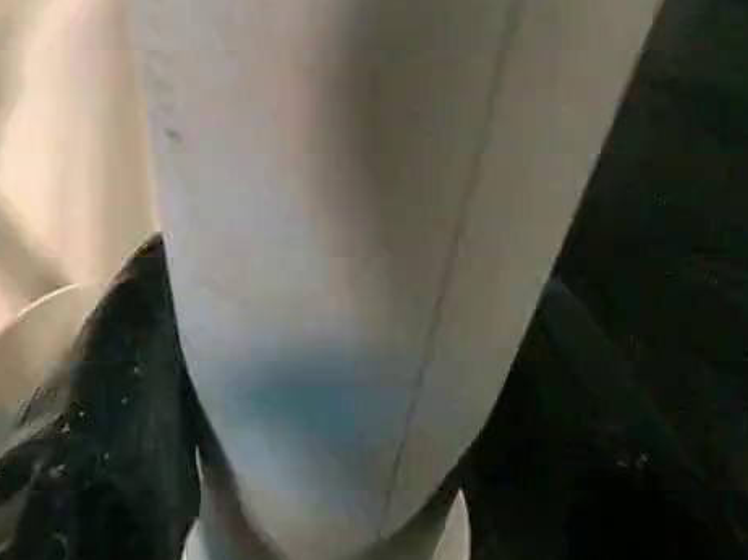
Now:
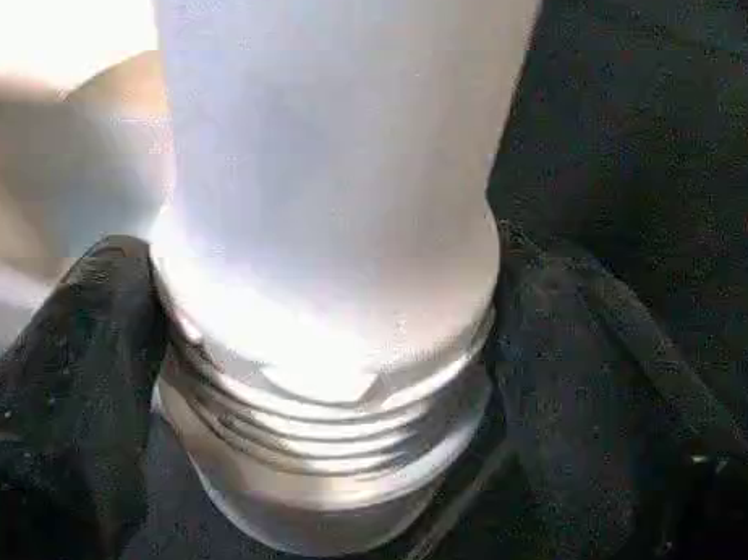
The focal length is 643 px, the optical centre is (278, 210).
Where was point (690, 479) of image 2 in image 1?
on the gripper
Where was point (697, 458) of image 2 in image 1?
on the gripper
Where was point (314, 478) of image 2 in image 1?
out of view
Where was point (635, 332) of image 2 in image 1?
on the gripper
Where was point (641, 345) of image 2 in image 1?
on the gripper
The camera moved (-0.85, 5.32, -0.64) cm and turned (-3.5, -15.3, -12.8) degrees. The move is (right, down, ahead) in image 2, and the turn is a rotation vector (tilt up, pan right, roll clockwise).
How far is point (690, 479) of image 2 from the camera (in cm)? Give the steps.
Same point in image 1: it moves with the camera, so can't triangulate
Estimated depth: about 5.7 cm
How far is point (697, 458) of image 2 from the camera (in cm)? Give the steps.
Same point in image 1: it moves with the camera, so can't triangulate
Estimated depth: about 5.7 cm
